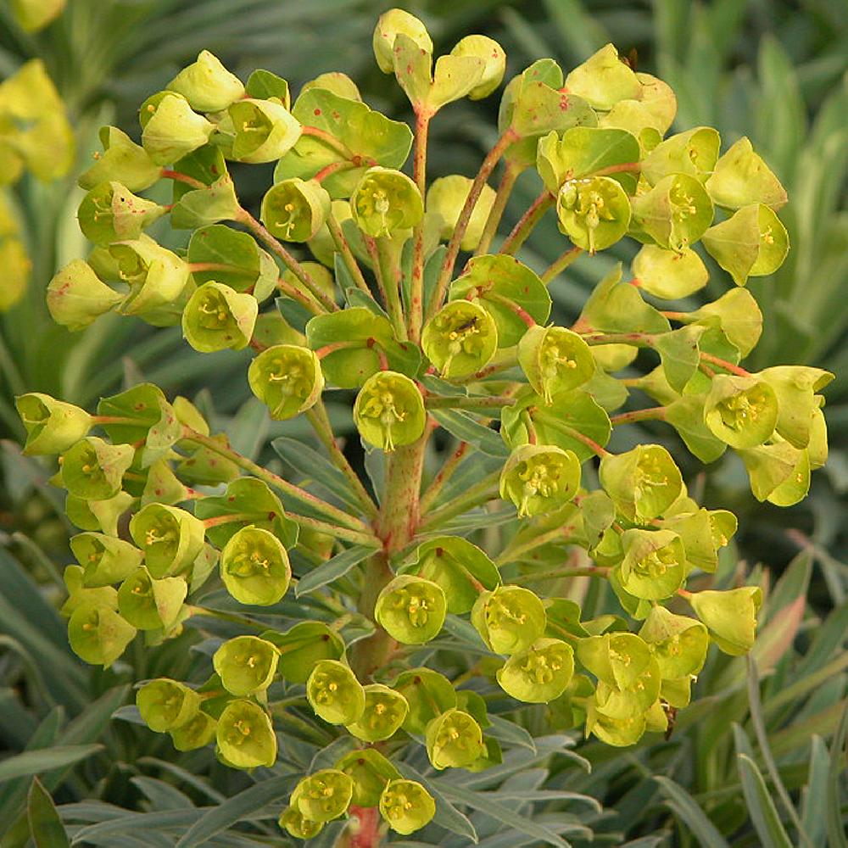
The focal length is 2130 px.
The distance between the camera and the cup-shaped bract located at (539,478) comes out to 0.416 m.
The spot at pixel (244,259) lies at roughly 0.427 m from the camera.
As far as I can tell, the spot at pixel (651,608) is 0.441 m from the camera.
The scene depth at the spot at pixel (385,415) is 0.419 m.
